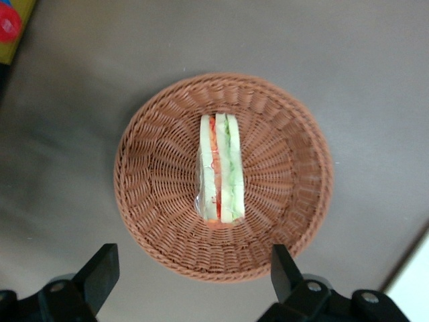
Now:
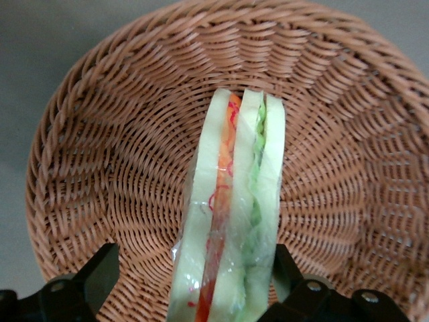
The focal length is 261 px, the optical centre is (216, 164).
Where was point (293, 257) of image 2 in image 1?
[259, 199]
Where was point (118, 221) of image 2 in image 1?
[158, 196]
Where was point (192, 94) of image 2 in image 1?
[189, 120]
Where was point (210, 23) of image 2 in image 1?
[193, 88]
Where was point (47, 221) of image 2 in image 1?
[126, 196]
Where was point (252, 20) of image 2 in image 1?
[211, 85]
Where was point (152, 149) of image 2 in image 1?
[172, 151]
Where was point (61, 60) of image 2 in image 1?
[118, 112]
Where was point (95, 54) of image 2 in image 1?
[143, 110]
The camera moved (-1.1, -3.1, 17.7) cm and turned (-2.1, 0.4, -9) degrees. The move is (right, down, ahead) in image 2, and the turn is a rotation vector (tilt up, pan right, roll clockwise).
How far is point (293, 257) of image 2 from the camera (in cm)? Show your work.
Same point in image 1: (259, 199)
Lens distortion: small
With the camera's turn undone = (259, 199) rotated by (2.1, -0.4, 9) degrees = (252, 195)
Disparity in y = 195 - 257 = -62 px
Pixels from centre = 195 - 164 = 31 px
Depth = (focal length * move down - pixels from centre * move ahead) / disparity = (261 * (-3.1) - 31 * 17.7) / (-62) = (-809.1 - 548.7) / (-62) = -1357.8 / (-62) = 21.9 cm
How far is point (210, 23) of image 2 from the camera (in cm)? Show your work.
Same point in image 1: (193, 88)
Lens distortion: small
With the camera's turn undone = (193, 88) rotated by (2.1, -0.4, 9) degrees = (204, 75)
Disparity in y = 75 - 23 = 52 px
Pixels from centre = 75 - 164 = -89 px
Depth = (focal length * move down - pixels from centre * move ahead) / disparity = (261 * (-3.1) - (-89) * 17.7) / 52 = (-809.1 - (-1575.3)) / 52 = 766.2 / 52 = 14.7 cm
